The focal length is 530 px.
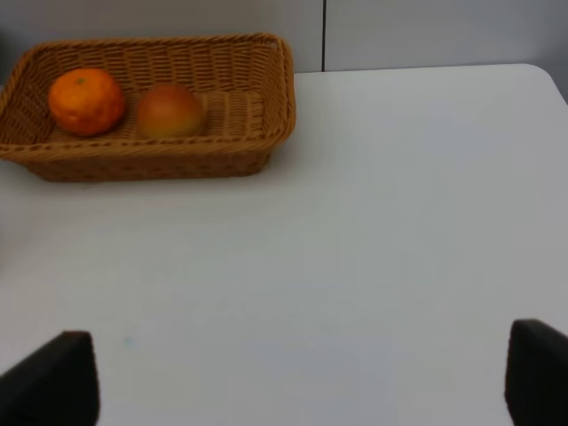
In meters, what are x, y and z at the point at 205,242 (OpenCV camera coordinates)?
(-0.067, 0.023, 0.469)

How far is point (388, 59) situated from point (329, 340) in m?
0.369

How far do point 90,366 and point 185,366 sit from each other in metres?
0.287

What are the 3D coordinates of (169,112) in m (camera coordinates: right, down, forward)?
(-0.107, -0.099, 0.510)

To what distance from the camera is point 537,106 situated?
582 mm

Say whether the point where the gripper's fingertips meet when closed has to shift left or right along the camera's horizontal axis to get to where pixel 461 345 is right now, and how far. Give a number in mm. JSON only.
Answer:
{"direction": "right", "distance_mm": 127}

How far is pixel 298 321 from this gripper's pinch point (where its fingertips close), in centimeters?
29.7

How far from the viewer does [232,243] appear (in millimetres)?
467

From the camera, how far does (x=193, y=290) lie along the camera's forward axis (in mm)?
435

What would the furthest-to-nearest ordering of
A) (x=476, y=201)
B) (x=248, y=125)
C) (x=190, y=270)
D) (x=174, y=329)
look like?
1. (x=248, y=125)
2. (x=476, y=201)
3. (x=190, y=270)
4. (x=174, y=329)

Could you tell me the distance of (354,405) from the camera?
0.367m

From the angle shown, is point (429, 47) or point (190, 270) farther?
point (429, 47)

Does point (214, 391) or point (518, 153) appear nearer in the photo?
point (214, 391)

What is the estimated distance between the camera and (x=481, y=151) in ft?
1.761

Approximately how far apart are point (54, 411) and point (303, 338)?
1.028 feet

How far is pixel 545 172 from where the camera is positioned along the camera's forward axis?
1.683ft

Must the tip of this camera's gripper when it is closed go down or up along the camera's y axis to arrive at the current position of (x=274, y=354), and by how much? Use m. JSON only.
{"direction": "down", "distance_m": 0.071}

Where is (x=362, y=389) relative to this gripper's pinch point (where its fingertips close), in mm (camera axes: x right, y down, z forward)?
(51, 90, 255)

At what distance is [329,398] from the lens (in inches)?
14.61

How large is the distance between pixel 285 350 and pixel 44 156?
0.261 m

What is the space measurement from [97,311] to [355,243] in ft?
0.718

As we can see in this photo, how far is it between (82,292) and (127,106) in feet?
0.760

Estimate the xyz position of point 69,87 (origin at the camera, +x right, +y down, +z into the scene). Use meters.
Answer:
(-0.206, -0.125, 0.524)

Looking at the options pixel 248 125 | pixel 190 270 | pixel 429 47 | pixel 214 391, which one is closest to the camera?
pixel 214 391

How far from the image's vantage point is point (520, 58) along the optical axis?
2.070ft

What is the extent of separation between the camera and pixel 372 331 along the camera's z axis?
0.405 meters

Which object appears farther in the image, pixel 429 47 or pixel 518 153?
pixel 429 47
